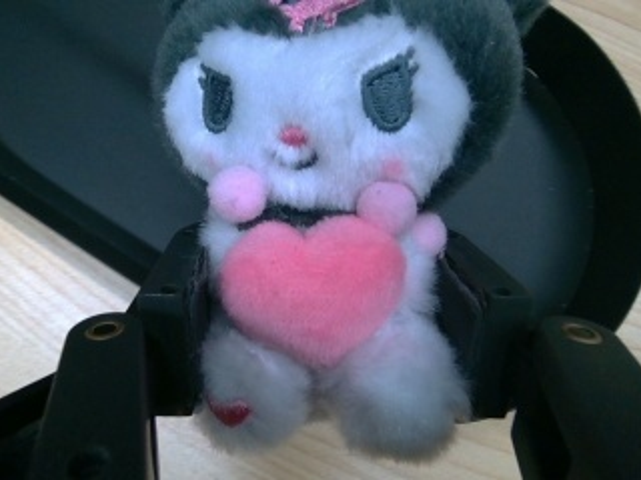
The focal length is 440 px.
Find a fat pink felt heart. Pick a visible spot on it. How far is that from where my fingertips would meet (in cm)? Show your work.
Where the fingertips would meet: at (314, 265), depth ≈ 11.2 cm
Fat pink felt heart: at (311, 285), depth ≈ 6.1 cm
Forward = object depth − fingertip depth = 6.1 − 11.2 = -5.1 cm
Right of the fingertips ≈ -0.4 cm
Down from the fingertips ≈ 0.0 cm
Distance = √(forward² + right² + down²) = √((-5.1)² + (-0.4)² + 0.0²) = 5.1 cm
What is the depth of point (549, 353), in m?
0.063
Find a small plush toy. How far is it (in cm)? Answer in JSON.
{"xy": [337, 101], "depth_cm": 5.9}
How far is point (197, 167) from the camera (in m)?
0.071
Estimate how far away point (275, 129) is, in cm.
6.3
